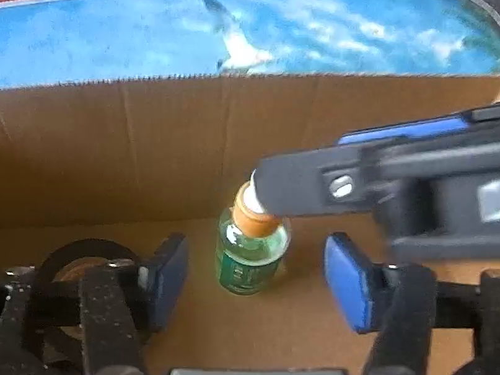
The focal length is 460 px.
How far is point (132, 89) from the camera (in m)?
0.186
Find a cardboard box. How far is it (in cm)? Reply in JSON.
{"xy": [142, 140], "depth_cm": 21.2}
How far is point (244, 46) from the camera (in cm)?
37.4
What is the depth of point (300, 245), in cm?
27.0
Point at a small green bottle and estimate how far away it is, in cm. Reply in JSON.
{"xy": [251, 258], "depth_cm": 20.8}
